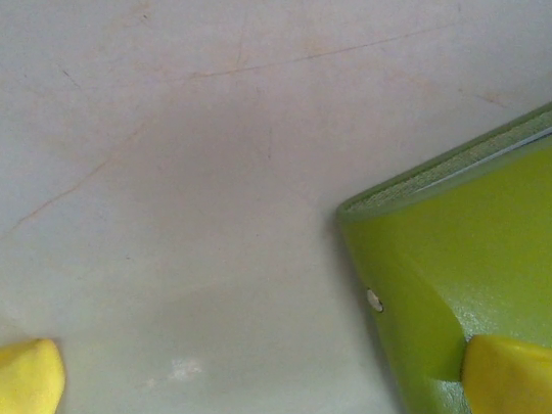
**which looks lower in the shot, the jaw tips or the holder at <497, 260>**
The jaw tips

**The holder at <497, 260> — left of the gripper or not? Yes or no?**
No

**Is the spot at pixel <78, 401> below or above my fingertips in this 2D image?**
Below

